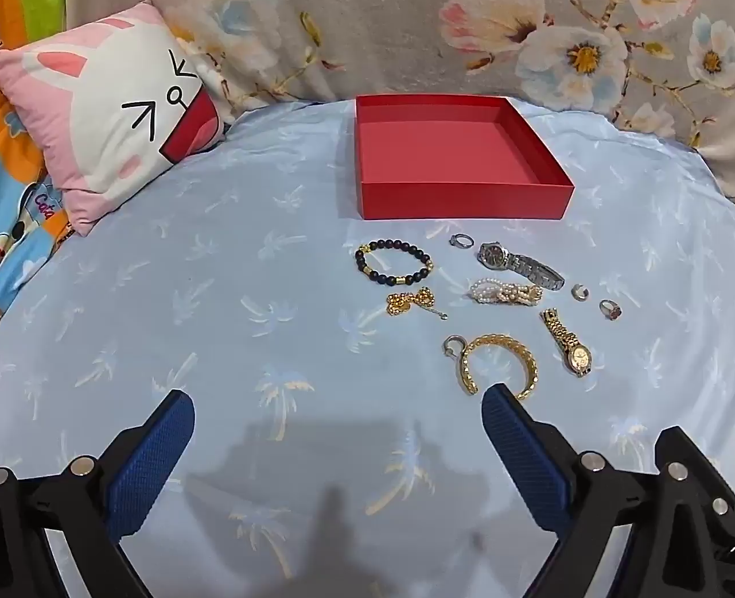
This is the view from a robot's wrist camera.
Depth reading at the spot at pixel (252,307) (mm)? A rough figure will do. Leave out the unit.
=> 290
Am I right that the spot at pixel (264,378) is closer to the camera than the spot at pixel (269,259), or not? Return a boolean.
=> True
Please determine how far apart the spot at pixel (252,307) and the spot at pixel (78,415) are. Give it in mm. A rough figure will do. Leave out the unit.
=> 187
